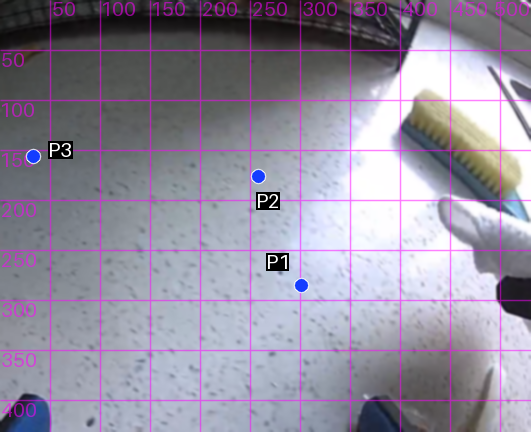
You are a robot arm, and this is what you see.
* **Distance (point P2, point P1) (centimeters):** 6.3
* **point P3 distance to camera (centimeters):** 18.1
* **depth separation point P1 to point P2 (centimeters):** 2.8
